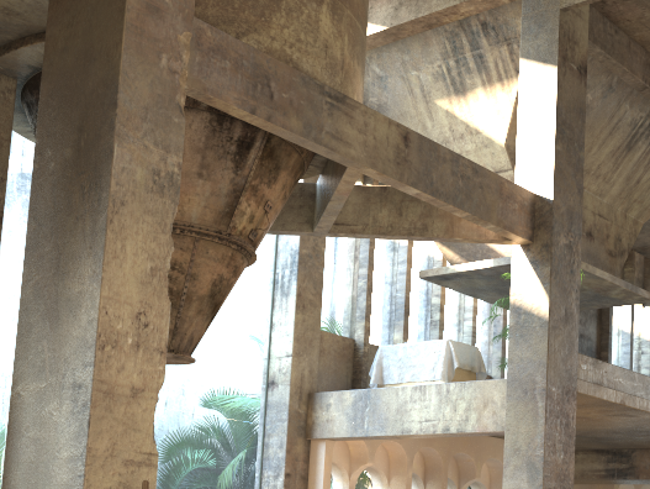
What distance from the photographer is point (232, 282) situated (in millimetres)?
12192

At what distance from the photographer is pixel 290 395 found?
16.4 m

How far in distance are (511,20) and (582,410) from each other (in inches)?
221

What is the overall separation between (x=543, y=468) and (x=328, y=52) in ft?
18.0

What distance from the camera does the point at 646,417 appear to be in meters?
15.7

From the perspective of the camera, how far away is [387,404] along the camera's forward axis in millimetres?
15455

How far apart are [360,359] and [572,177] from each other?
5020mm

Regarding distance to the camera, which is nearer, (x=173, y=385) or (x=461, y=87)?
(x=461, y=87)

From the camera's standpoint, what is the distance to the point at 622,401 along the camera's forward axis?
1454 cm

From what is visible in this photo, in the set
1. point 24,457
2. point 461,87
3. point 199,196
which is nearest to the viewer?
point 24,457

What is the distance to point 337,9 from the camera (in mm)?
11919

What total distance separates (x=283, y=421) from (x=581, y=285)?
5.41 m

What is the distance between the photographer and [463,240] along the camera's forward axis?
14.0 m

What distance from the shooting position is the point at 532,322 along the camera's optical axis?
1359 centimetres

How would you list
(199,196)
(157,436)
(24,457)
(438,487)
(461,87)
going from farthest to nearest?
(157,436) → (438,487) → (461,87) → (199,196) → (24,457)

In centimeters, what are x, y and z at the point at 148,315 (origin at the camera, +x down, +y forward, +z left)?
(54, 829, 132)

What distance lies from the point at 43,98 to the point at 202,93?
1557 millimetres

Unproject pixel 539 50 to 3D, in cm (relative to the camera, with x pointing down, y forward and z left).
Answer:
(-253, 1462, -283)

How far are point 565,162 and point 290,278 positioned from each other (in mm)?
4856

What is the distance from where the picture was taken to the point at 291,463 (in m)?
16.2

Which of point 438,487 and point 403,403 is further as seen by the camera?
point 438,487

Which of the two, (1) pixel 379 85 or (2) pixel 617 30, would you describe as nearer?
(2) pixel 617 30

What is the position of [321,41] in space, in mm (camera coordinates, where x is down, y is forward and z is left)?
(-2044, 11610, 19)
